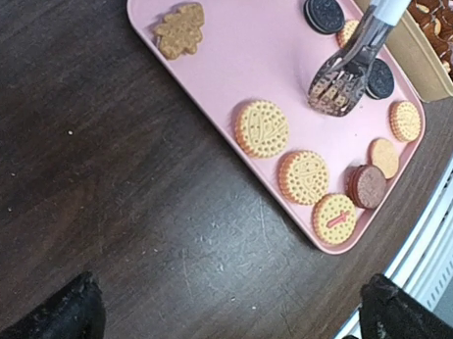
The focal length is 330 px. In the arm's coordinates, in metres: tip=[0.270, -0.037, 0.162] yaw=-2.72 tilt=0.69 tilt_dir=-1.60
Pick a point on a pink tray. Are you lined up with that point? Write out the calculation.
Pink tray: at (261, 52)
Where the gripper would land, going straight down: (161, 231)
Error right in the image ~ 0.083 m
Error up in the image ~ 0.154 m
Image right, in the arm's axes = (cos(yaw), sin(yaw)) = (cos(-2.72), sin(-2.72)) = (-0.912, -0.409)
Image up, in the arm's axes = (-sin(yaw), cos(yaw)) = (0.409, -0.912)
Move = error right * image right + error up * image up = 0.083 * (-0.912, -0.409) + 0.154 * (0.409, -0.912) = (-0.013, -0.174) m
Goal = tip + move = (0.270, -0.037) + (-0.013, -0.174) = (0.257, -0.211) m
Distance to move = sqrt((-0.013)**2 + (-0.174)**2) = 0.174 m
Lined up (within 0.02 m)? 0.174 >= 0.02, so no
